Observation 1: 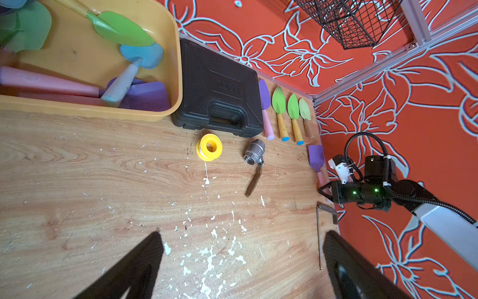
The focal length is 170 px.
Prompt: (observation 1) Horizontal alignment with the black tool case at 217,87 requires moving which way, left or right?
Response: left

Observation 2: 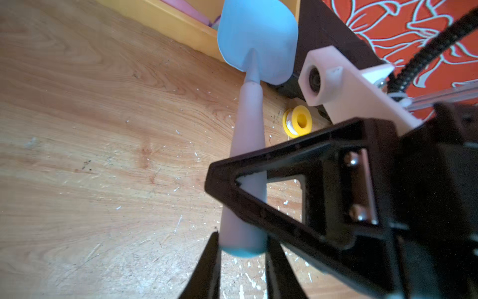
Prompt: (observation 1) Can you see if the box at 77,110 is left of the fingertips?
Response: Yes

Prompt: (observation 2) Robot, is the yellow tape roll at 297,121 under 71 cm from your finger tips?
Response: Yes

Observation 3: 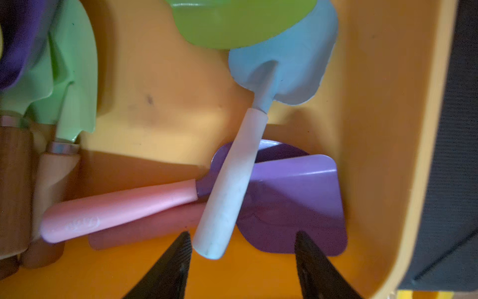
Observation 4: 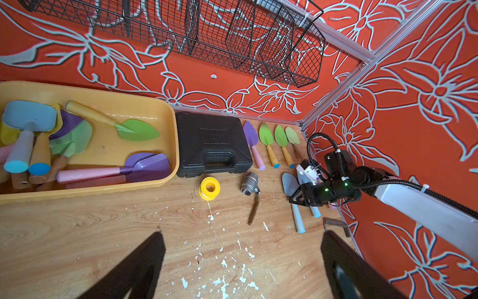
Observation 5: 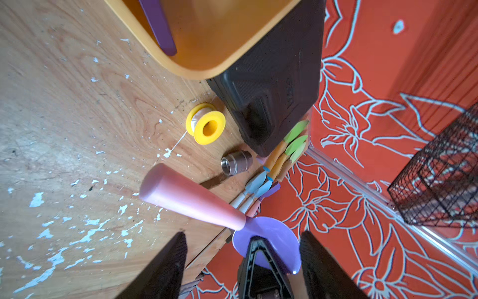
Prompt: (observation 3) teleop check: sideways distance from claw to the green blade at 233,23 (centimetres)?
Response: left by 0.6

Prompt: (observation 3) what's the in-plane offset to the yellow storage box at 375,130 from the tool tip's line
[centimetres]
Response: right by 8.4 / up by 4.8

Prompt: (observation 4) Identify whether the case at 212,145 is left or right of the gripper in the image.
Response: left

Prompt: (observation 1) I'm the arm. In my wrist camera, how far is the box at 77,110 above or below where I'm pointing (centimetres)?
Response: up by 2.1

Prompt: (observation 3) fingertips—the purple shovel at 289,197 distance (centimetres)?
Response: 5.5

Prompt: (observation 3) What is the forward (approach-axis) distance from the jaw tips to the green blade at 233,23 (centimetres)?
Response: 8.3

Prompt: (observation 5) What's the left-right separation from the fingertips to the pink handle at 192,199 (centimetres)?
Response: left by 4.1

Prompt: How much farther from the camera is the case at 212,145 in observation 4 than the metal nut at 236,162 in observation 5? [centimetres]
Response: 15.8

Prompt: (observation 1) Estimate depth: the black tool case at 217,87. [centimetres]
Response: 39.8

